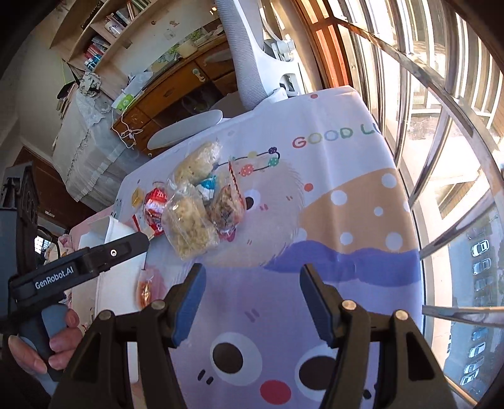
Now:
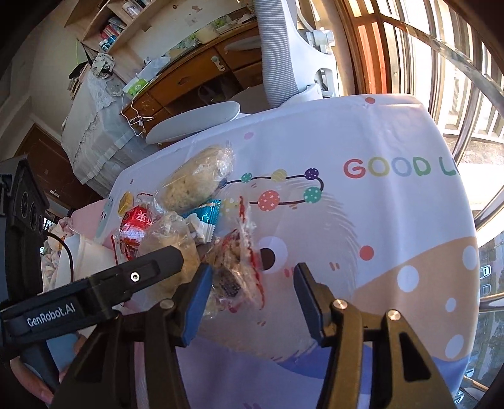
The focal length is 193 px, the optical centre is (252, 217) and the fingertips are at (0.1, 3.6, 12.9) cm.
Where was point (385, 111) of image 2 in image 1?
[324, 101]
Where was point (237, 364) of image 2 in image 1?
[236, 278]
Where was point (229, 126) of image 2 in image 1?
[216, 128]
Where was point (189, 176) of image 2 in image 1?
[193, 162]
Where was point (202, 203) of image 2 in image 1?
[203, 179]
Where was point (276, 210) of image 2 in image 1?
[251, 174]
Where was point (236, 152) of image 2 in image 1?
[223, 144]
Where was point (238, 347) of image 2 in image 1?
[235, 264]
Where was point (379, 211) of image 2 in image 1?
[315, 163]
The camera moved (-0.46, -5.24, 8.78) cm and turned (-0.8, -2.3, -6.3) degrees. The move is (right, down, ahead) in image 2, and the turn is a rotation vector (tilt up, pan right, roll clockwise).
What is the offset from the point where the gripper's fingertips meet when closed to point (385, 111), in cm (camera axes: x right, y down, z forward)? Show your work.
Match in image 1: (324, 101)
Lens distortion: too large to triangulate
Depth by eye ≈ 14.5 cm
Right of the camera ≈ 14.0 cm
Down from the camera ≈ -11.2 cm
From the fingertips = (right, down, depth) − fingertips = (14.0, -11.2, 14.5) − (0.1, 3.6, 12.9) = (13.9, -14.8, 1.6) cm
Between the fingers? no
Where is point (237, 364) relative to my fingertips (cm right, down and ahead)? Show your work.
Match in image 1: (236, 278)
Lens distortion: too large to triangulate
Depth by eye ≈ 11.8 cm
Right of the camera ≈ -1.2 cm
Down from the camera ≈ 11.5 cm
From the fingertips = (right, down, depth) − fingertips = (-1.2, 11.5, 11.8) − (0.1, 3.6, 12.9) = (-1.3, 7.9, -1.1) cm
Between the fingers? no
